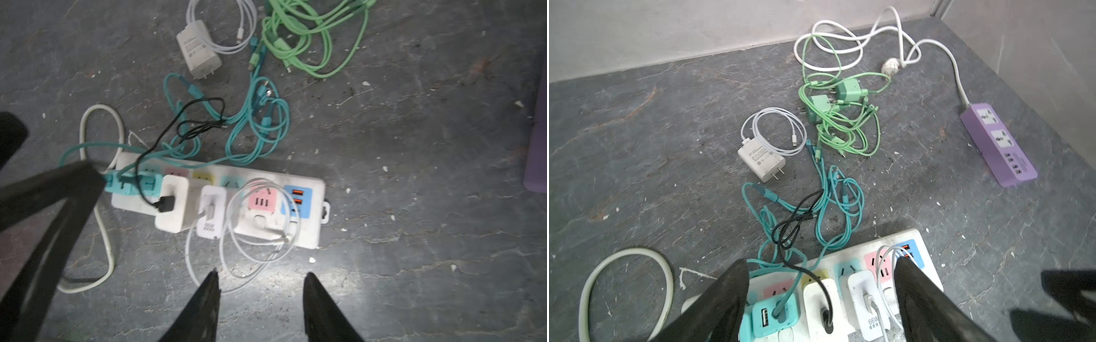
Input: distance from fingertips to the power strip located at x=310, y=232 in centimeters? Number only.
Output: 14.4
